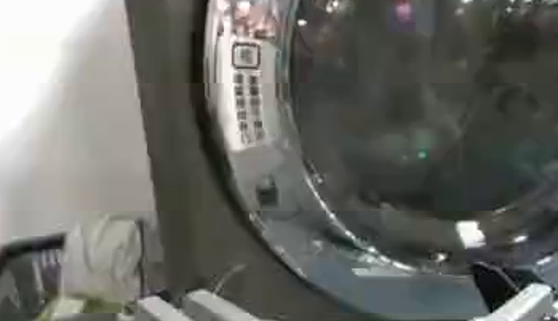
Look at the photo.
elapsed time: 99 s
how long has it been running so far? 99 s
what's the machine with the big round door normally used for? It looks like a front-loading laundry machine, which is used for washing or drying clothes.
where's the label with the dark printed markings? It's on the left side of the shiny ring around the round door.
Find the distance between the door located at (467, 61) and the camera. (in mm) about 563 millimeters
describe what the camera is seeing A close-up of a dark front-loading laundry machine with a shiny round door, with a pale wall and a whitish bag-like item at the left and light gripper parts along the bottom edge.
